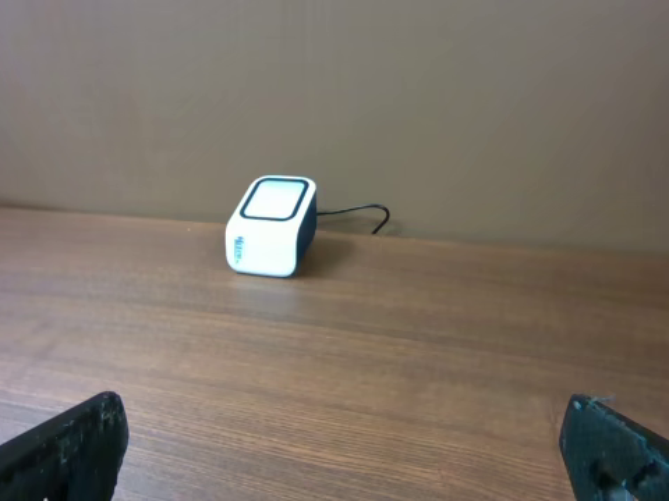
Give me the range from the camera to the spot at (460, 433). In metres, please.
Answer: 0.318m
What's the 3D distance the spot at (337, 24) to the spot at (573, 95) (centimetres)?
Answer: 28.8cm
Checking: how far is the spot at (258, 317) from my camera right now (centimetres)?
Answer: 45.8cm
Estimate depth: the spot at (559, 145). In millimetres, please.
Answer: 536mm
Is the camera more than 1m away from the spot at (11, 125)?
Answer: no
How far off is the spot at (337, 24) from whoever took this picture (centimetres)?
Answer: 54.2cm
